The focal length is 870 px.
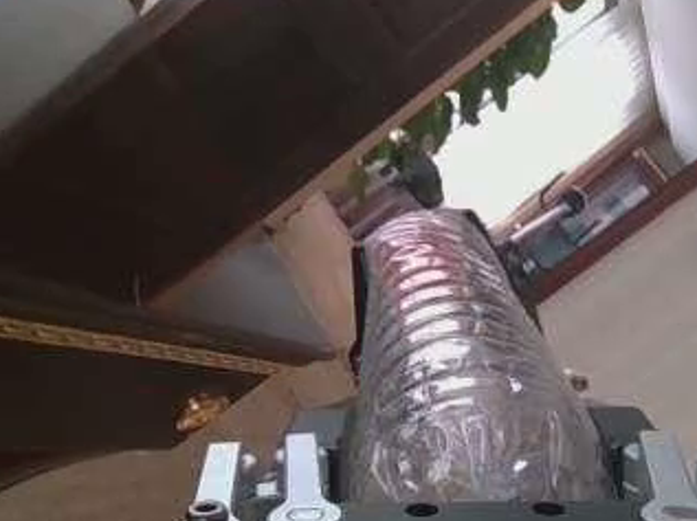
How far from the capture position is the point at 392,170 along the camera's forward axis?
3.797 meters

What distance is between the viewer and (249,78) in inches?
94.56

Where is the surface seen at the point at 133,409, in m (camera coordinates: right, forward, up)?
(-0.141, 0.585, -0.097)

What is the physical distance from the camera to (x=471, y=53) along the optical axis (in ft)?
8.798

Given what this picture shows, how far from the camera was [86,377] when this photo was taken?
1.664 feet

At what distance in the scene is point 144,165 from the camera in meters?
0.607

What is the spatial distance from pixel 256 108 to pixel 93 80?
6.227 feet

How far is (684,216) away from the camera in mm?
2229

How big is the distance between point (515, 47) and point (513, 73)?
12.9 cm

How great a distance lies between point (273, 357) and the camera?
630 mm

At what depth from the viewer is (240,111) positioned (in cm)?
247.7

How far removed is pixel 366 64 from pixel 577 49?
1703mm

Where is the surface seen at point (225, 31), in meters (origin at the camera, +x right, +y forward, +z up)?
(-0.318, 2.256, 0.596)

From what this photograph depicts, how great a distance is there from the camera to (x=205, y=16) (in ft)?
7.209

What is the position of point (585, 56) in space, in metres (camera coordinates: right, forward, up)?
(1.096, 3.894, 0.949)

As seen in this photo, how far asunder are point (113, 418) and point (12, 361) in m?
0.139

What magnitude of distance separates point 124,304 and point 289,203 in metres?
2.421
